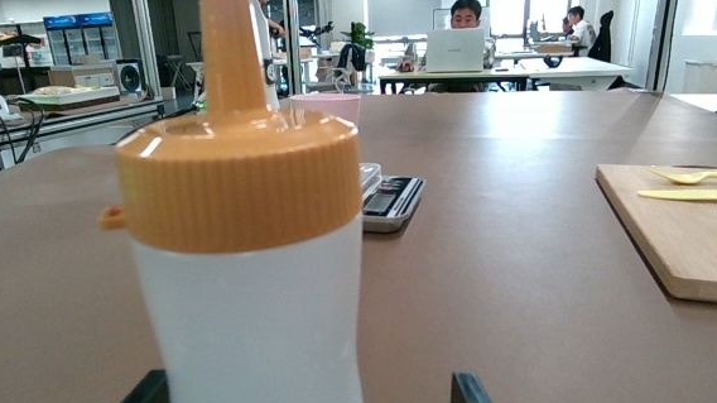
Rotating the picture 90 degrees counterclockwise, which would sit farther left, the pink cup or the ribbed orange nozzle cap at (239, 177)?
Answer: the pink cup
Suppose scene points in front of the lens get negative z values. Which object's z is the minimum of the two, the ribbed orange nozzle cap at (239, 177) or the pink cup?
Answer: the pink cup
